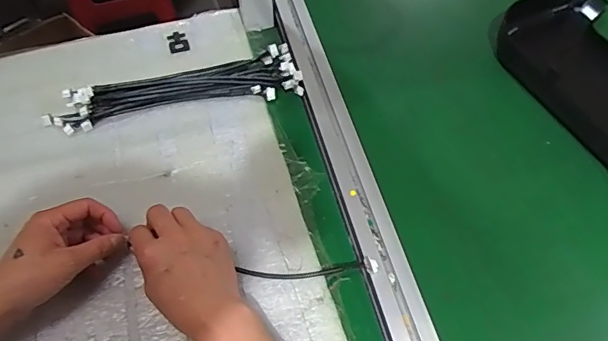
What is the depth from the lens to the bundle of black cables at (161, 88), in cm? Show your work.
Opposite edges: (43, 116), (302, 73)
Physical size parallel to the image plane ≈ 30.6 cm
Size in pixels = √((302 - 43)² + (116 - 73)²) = 263 px
Focal length ≈ 480 px
Distance from the camera = focal length · physical size / size in pixels = 480 · 30.6 / 263 = 55.8 cm
